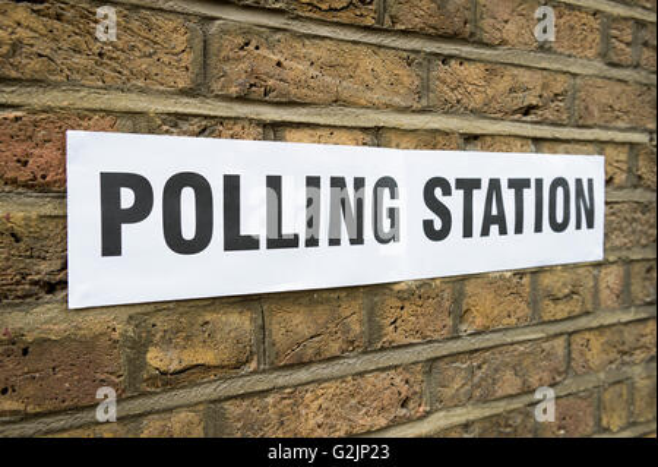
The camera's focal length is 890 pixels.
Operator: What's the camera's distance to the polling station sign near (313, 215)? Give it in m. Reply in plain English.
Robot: I'd say 0.728 metres.
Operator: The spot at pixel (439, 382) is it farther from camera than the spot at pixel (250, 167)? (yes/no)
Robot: yes
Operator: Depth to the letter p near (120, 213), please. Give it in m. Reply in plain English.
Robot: Looks like 0.662 metres.
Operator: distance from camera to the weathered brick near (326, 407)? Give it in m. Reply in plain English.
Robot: Around 0.756 metres.
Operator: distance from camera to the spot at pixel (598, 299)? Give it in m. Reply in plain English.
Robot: About 0.918 metres.
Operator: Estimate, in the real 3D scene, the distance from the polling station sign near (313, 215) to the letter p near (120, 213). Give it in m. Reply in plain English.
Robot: I get 0.157 metres.
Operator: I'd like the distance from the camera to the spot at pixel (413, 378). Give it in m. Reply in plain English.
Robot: 0.799 metres from the camera.
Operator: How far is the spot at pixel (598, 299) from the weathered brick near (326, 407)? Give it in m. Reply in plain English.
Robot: Somewhere around 0.332 metres.
